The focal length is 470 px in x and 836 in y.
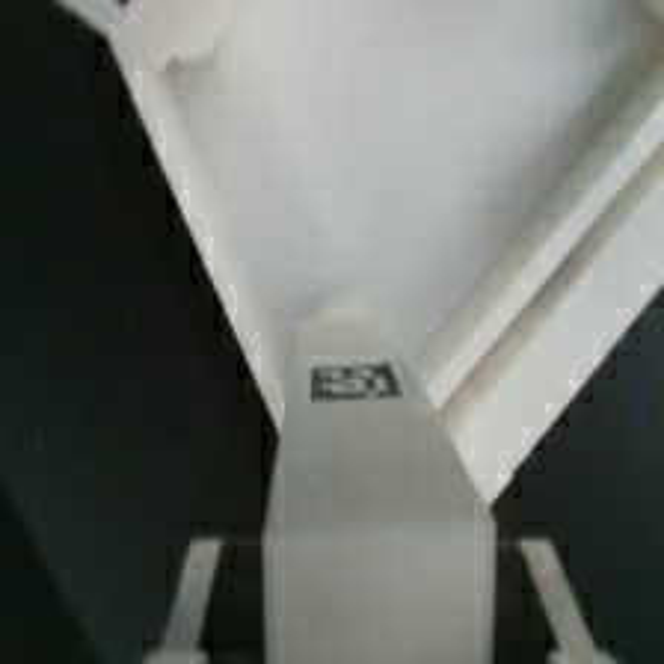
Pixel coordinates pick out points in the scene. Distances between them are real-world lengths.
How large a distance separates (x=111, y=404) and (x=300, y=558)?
0.157 metres

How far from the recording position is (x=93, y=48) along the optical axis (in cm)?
18.1

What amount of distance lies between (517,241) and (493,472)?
0.182ft

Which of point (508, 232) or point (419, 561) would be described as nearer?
point (419, 561)

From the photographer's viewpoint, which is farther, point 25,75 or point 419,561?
point 25,75

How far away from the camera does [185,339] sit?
19.4 cm

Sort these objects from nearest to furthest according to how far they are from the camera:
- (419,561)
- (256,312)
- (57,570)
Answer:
(419,561), (256,312), (57,570)

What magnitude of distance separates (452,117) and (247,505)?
0.125 m

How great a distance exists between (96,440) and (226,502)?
5.5 centimetres

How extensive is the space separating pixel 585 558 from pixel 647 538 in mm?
30

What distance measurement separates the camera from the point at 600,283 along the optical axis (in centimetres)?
17.2

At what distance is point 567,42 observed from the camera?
189 mm

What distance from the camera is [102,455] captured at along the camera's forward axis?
0.197 m

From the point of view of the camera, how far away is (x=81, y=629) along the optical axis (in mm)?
204

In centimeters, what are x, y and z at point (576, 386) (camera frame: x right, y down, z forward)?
(8.9, 1.3, 17.4)

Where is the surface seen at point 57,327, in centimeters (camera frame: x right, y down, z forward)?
(-11.3, 0.0, 19.1)

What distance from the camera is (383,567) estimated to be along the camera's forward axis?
0.066 metres

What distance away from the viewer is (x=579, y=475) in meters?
0.208

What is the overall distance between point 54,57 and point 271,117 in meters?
0.084

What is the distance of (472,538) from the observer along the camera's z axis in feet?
0.218

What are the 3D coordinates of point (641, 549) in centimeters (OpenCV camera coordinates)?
(13.9, 5.7, 21.4)

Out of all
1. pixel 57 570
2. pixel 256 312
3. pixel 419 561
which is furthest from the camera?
pixel 57 570
